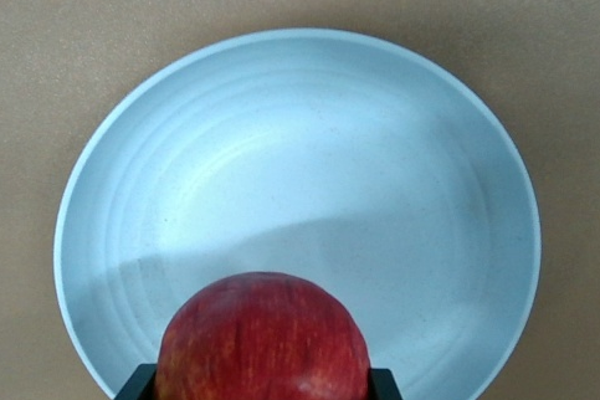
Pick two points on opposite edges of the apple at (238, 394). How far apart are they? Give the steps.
Physical size ≈ 6.0 cm
Opposite edges: (155, 394), (367, 394)
Apparent size = 367 − 155 = 212 px
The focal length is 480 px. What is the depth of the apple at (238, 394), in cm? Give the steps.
Distance from the camera = focal length × physical size ÷ apparent size = 480 × 6.0 ÷ 212 = 13.6 cm
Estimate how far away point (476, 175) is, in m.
0.200
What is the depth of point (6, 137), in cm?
20.1
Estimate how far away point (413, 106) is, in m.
0.192
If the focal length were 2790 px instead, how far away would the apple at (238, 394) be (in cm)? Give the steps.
Distance from the camera = focal length × physical size ÷ apparent size = 2790 × 6.0 ÷ 212 = 79.0 cm
